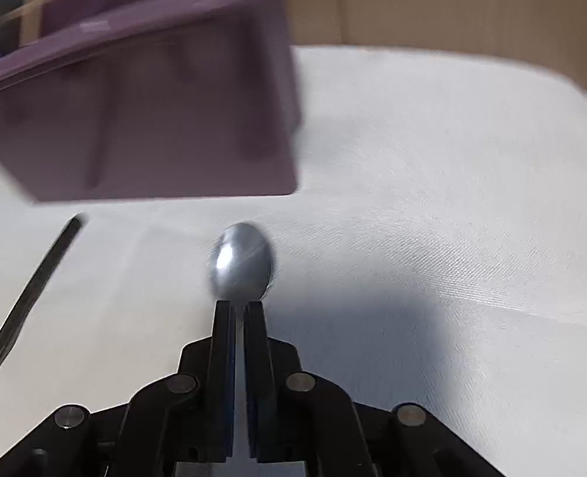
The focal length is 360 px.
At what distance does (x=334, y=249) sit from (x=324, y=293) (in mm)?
20

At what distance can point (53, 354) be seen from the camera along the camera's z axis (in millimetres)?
134

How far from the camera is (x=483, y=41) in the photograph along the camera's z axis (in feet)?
0.68

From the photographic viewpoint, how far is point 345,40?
0.792 ft

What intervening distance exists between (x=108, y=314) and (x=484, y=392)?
0.514 feet

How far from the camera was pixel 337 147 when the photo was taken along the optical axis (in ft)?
0.59

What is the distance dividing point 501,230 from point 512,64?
0.491 feet

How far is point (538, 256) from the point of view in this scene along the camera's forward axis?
0.433 ft

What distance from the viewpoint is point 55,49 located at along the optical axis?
0.09 metres

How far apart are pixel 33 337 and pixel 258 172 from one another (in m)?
0.14

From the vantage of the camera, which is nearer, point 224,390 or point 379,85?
point 224,390

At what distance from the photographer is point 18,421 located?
115mm

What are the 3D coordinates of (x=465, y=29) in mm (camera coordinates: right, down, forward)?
(129, -144, 205)

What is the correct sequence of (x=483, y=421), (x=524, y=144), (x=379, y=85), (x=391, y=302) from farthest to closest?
1. (x=379, y=85)
2. (x=524, y=144)
3. (x=391, y=302)
4. (x=483, y=421)

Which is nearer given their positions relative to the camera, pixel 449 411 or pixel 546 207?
pixel 449 411

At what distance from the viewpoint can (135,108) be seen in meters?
0.13

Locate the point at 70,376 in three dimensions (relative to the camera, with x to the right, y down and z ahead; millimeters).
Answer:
(-94, 63, 128)
